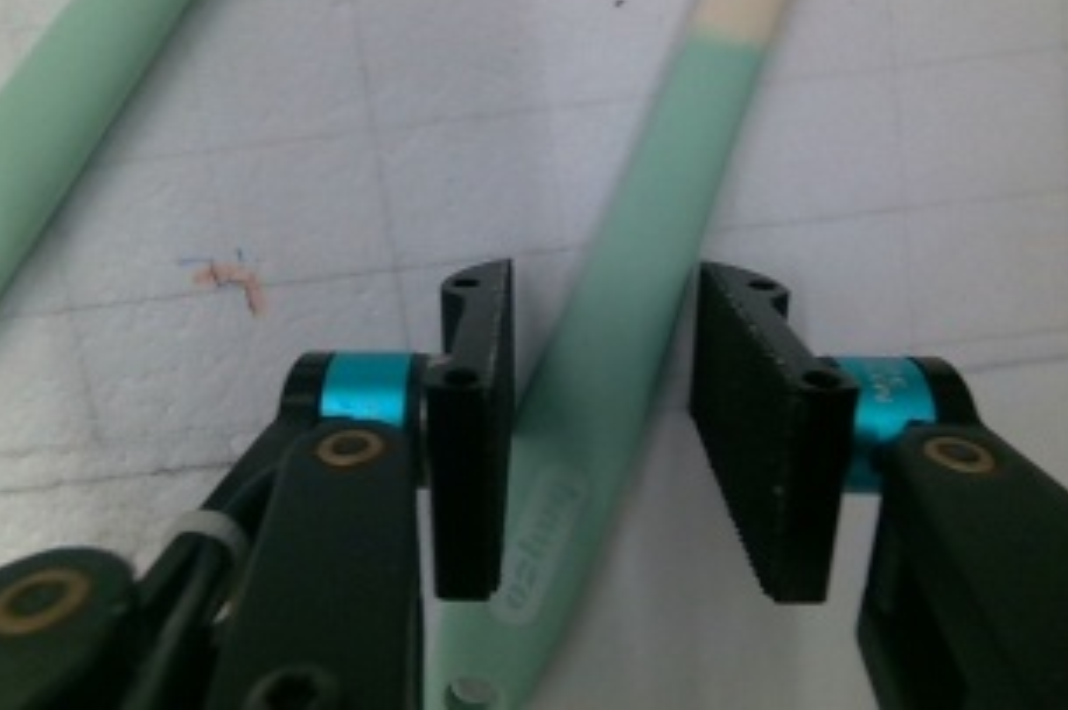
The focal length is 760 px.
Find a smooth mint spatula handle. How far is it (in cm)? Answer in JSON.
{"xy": [614, 379], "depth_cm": 10.7}
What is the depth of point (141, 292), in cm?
10.8
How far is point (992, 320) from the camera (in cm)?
10.9
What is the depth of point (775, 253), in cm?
10.8
